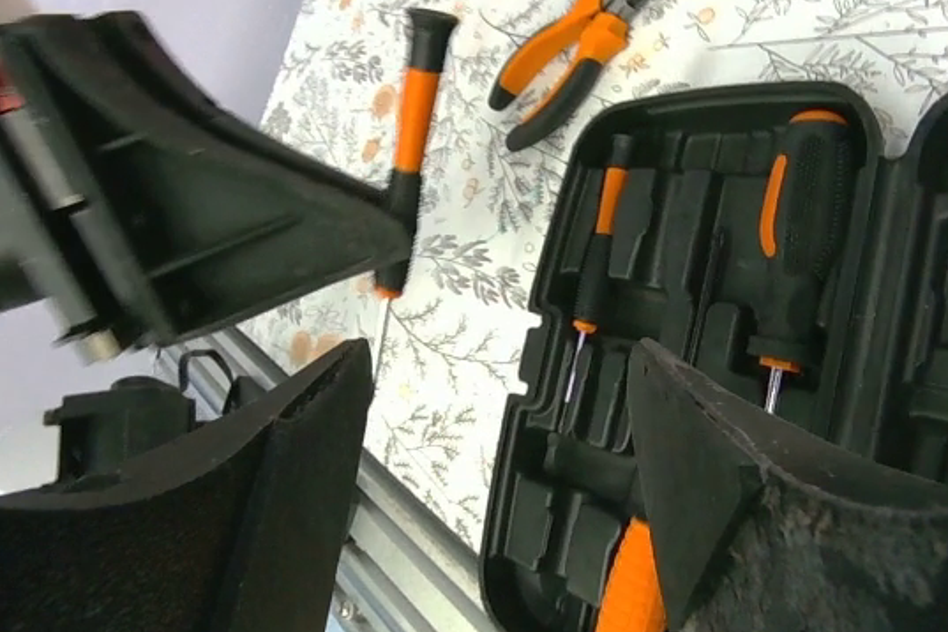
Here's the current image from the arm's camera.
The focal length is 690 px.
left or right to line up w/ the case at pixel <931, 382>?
I'd say right.

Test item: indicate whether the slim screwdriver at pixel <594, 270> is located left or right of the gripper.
Right.

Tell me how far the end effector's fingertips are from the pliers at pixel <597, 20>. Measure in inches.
Roughly 10.6 inches.

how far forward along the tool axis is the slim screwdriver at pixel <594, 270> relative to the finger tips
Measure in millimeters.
It's 126 millimeters.

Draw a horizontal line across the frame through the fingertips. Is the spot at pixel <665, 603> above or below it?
In the frame, the spot at pixel <665, 603> is below the fingertips.

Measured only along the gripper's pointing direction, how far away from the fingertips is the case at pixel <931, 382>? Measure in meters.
Roughly 0.035 meters ahead of the tips.

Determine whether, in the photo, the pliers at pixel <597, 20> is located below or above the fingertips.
In the photo, the pliers at pixel <597, 20> is above the fingertips.

